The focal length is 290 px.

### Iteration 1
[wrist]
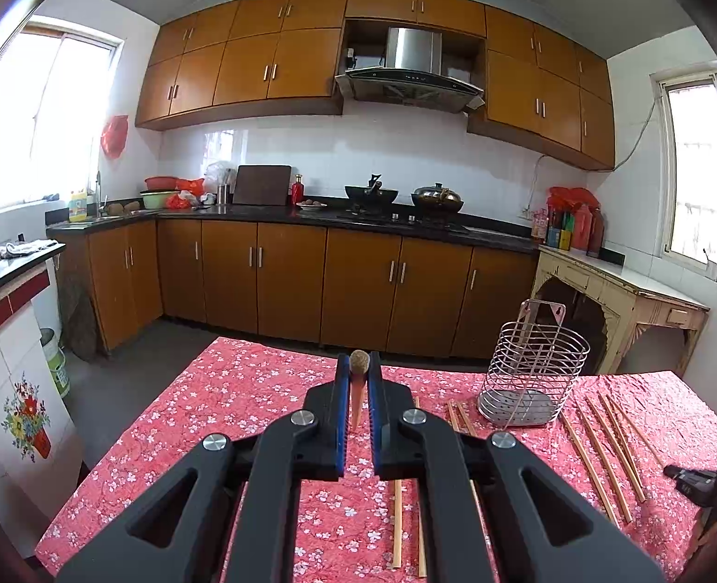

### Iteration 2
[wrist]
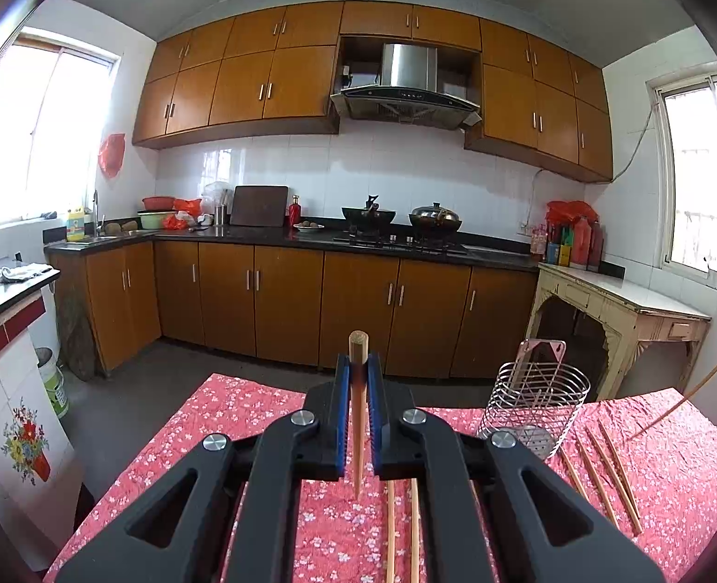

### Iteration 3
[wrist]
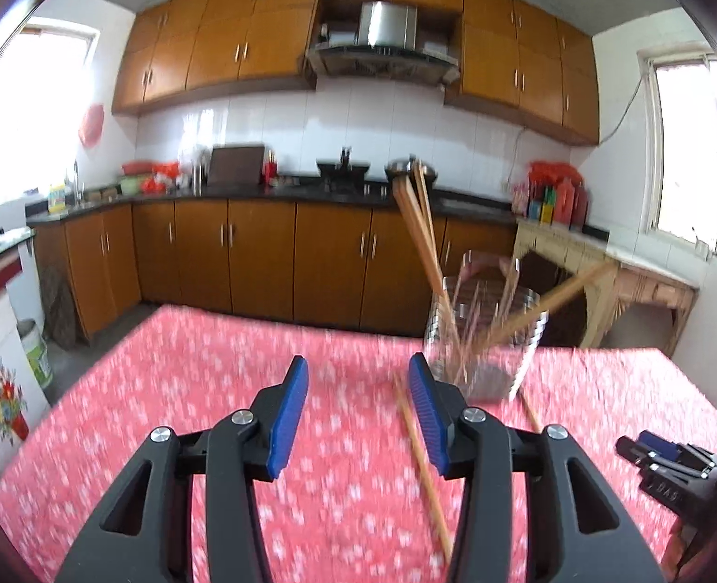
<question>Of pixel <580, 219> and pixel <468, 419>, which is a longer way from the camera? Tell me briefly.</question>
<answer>Pixel <580, 219> is further away.</answer>
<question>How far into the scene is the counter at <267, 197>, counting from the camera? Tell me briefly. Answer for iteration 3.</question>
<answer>Estimated at 1.33 m.</answer>
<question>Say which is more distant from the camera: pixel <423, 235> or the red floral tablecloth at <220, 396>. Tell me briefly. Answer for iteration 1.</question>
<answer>Pixel <423, 235>, it's more distant.</answer>
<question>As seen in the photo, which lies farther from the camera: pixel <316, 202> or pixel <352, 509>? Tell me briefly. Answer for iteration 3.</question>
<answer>Pixel <316, 202>, it's more distant.</answer>
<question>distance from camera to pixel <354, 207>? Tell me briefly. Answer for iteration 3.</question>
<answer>Maybe 1.35 m.</answer>
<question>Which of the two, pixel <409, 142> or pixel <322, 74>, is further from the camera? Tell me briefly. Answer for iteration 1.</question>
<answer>Pixel <409, 142>.</answer>
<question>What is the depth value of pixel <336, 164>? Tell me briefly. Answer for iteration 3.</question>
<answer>1.41 m.</answer>
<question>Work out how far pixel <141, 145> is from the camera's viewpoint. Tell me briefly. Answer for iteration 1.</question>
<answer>Somewhere near 1.61 m.</answer>
